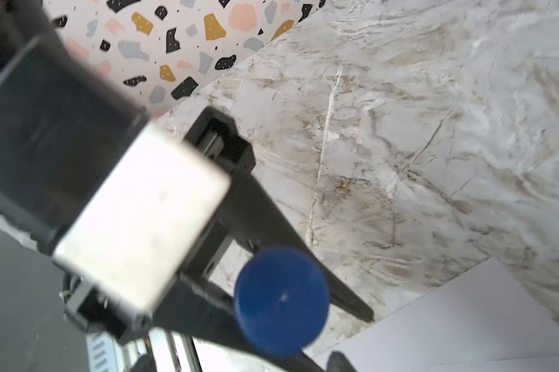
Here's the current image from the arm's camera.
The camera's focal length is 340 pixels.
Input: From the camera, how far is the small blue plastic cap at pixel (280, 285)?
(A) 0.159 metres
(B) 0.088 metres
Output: B
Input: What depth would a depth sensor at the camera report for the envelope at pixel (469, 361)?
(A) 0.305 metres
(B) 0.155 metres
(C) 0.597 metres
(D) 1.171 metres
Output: A
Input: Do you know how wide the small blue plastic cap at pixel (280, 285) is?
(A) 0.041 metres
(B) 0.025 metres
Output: B
